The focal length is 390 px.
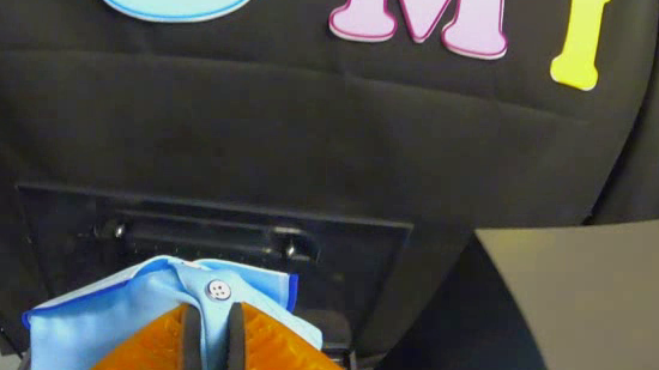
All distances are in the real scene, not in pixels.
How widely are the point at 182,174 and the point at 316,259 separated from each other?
43.2 cm

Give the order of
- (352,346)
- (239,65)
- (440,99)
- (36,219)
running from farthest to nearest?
(440,99), (239,65), (352,346), (36,219)

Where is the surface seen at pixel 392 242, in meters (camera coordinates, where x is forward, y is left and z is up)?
(0.364, -0.061, -0.061)

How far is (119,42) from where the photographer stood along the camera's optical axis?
0.535 metres

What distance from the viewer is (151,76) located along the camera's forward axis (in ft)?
1.902

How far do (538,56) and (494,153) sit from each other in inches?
10.01

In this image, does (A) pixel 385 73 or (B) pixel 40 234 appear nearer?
(B) pixel 40 234

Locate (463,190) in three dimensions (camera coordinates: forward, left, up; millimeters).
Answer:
(834, -297, -21)

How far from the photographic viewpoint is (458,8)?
631mm

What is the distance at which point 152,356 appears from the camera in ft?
0.322

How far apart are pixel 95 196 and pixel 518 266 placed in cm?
37.5

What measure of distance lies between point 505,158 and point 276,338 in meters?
0.813

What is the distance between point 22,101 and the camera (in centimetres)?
54.0

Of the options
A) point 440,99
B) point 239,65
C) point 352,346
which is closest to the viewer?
point 352,346

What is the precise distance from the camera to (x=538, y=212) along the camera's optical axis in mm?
923

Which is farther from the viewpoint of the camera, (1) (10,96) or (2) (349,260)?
(1) (10,96)

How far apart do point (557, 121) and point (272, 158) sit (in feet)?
2.154

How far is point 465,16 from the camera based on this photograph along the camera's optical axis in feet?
2.096

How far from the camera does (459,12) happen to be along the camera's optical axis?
634mm

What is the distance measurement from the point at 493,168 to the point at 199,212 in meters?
0.689

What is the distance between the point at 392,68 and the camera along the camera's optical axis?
666 millimetres

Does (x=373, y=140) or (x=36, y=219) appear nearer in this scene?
(x=36, y=219)

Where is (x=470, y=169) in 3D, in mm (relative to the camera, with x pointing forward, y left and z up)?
(809, -305, 30)
